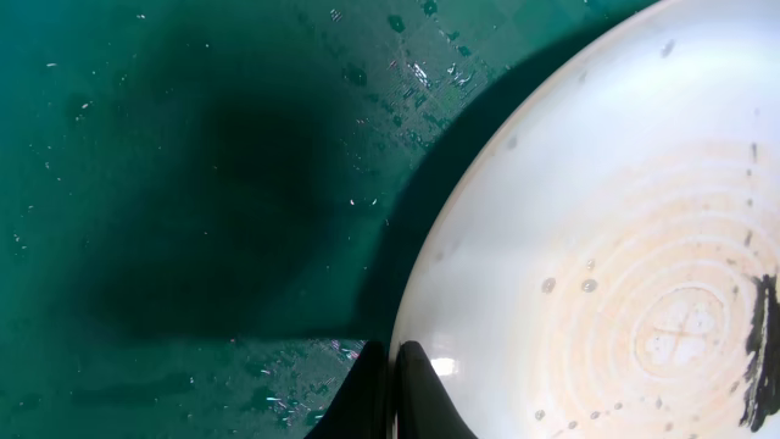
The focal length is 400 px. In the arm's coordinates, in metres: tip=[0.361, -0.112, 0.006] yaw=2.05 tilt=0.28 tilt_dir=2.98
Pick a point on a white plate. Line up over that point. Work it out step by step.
White plate: pixel (616, 195)
Spot straight below the gripper: (382, 337)
Error right in the picture ~ 0.062 m
Error up in the picture ~ 0.037 m
Picture right, in the arm's axes = (cos(yaw), sin(yaw)) = (cos(2.05), sin(2.05)) = (-0.461, 0.887)
Picture up, in the arm's axes = (-sin(yaw), cos(yaw)) = (-0.887, -0.461)
Move = error right * picture right + error up * picture up = 0.062 * (-0.461, 0.887) + 0.037 * (-0.887, -0.461) = (-0.061, 0.038) m
New position = tip + move = (0.361, -0.112) + (-0.061, 0.038) = (0.300, -0.074) m
Distance to move = sqrt((-0.061)**2 + 0.038**2) = 0.072 m
Already lined up (within 0.02 m)? 0.072 >= 0.02, so no
